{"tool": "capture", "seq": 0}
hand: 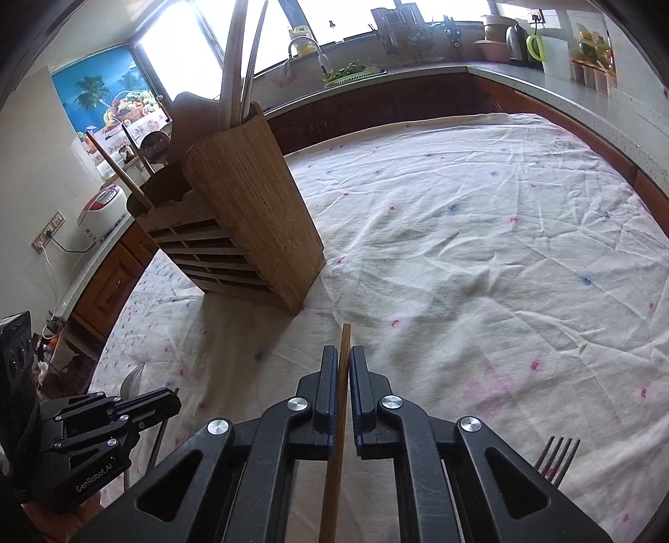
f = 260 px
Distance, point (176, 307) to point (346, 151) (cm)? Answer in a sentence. It comes to 33.0 cm.
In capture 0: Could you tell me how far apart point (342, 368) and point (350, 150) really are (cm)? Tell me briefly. Roughly 35.2 cm.
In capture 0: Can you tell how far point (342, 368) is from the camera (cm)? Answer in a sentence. The depth is 11.6 cm.
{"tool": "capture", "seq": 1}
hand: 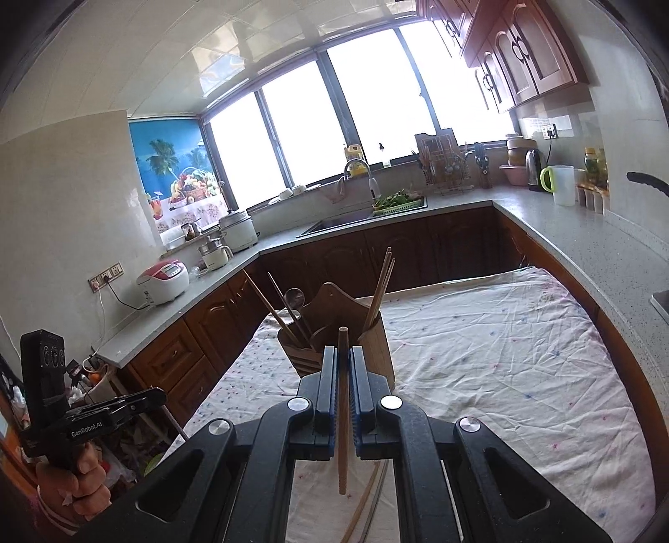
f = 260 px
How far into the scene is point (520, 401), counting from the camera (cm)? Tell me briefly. Roughly 26.3 cm.
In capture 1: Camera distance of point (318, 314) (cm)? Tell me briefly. 39.4 cm or so.
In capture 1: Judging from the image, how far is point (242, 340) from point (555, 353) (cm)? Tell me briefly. approx 144.1 cm
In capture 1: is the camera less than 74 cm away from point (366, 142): Nope.
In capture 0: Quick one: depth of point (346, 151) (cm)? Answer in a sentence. Point (346, 151) sits about 36.6 cm away.
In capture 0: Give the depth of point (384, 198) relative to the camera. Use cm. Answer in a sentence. Its depth is about 24.9 cm.
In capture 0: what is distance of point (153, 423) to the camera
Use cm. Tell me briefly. 12.3 cm.
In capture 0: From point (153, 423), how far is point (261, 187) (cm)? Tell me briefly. ~17.5 cm
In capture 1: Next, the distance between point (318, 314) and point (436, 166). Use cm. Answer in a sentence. It comes to 140.1 cm.
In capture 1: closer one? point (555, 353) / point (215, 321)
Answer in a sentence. That would be point (555, 353).
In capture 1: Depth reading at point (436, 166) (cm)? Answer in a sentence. That's 137.9 cm.
